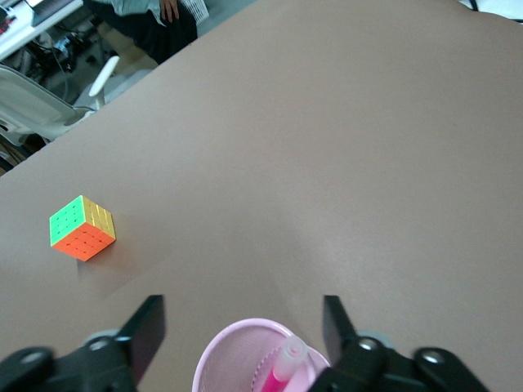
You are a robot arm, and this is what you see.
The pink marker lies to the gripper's right.
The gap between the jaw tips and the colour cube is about 36 cm.
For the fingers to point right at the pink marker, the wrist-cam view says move down.
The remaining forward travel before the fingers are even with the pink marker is 3 cm.
